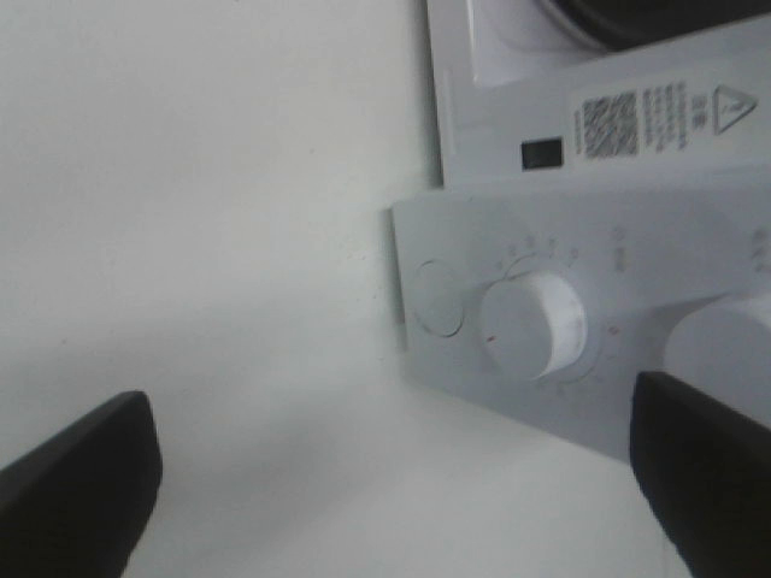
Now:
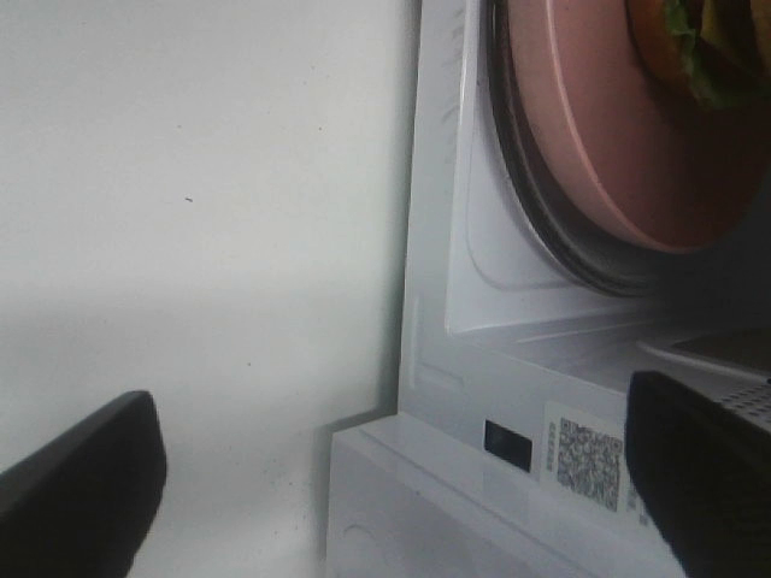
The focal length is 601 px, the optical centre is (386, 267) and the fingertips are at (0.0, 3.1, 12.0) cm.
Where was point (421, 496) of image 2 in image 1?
[474, 199]
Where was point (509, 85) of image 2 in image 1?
out of view
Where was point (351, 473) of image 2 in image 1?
[415, 219]
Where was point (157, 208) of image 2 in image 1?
out of view
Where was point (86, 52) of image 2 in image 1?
out of view
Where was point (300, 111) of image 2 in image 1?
out of view
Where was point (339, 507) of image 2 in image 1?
[408, 258]
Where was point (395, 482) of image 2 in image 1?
[452, 201]
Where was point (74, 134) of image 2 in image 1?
out of view
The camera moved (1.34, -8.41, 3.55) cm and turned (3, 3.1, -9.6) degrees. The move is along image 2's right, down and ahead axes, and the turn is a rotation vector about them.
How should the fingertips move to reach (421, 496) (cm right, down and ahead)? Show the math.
In image 1: (474, 199)
Lens distortion: small
With the camera's turn undone = (474, 199) rotated by (-3, -3.1, 9.6) degrees = (448, 244)
Parallax in y = 244 - 496 = -252 px
Pixels from centre = 244 - 267 = -23 px
Depth = (focal length × move down - pixels from centre × move ahead) / parallax = (601 × (-8.41) - (-23) × 3.55) / (-252) = (-5054.41 - (-81.65)) / (-252) = -4972.76 / (-252) = 19.7 cm
Right of the camera = (x - centre x) × depth / focal length = (421 - 386) × 19.7 / 601 = 1.1 cm
Down from the camera = (y - centre y) × depth / focal length = (496 - 267) × 19.7 / 601 = 7.5 cm
Offset = (right, down, depth) - fingertips = (1.1, 7.5, 19.7) - (0.0, 3.1, 12.0) = (1.1, 4.4, 7.7) cm
If I closed now, would that point be between the fingertips? no
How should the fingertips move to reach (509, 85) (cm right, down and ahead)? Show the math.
In image 1: out of view, so can't triangulate
Depth ≈ 24.1 cm
Right of the camera = (x - centre x) × depth / focal length = (509 - 386) × 24.1 / 601 = 4.9 cm
Down from the camera = (y - centre y) × depth / focal length = (85 - 267) × 24.1 / 601 = -7.3 cm
Offset = (right, down, depth) - fingertips = (4.9, -7.3, 24.1) - (0.0, 3.1, 12.0) = (4.9, -10.4, 12.1) cm
If I closed now, would that point be between the fingertips? no
